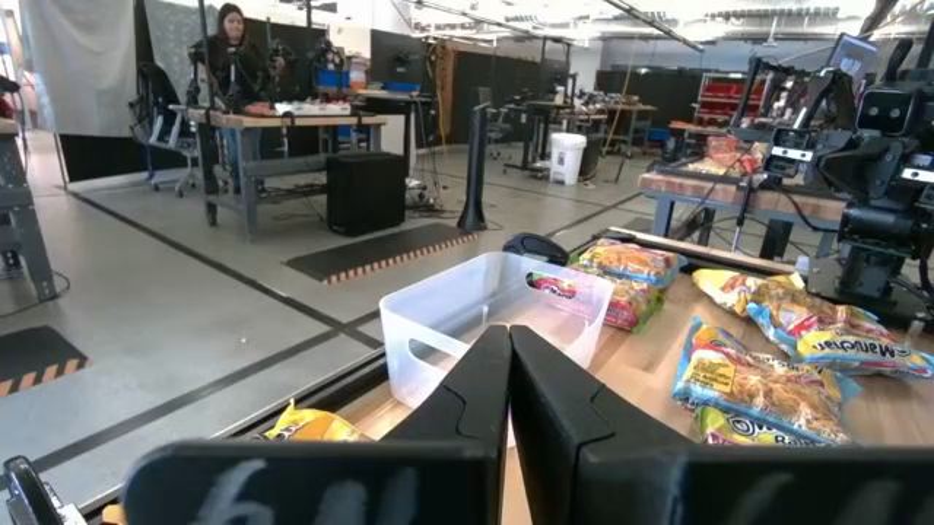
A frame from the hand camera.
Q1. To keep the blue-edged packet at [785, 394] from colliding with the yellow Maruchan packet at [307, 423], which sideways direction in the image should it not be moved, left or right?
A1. left

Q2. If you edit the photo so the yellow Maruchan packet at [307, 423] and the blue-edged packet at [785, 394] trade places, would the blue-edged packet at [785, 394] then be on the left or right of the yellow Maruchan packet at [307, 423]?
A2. left

